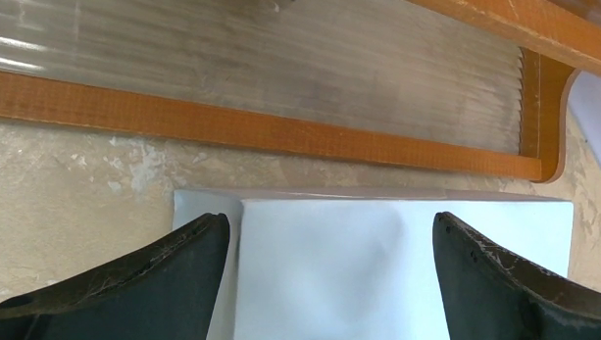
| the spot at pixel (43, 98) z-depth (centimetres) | 20.0 |
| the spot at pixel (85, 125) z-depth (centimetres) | 20.6 |
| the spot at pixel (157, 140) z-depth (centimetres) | 24.3 |
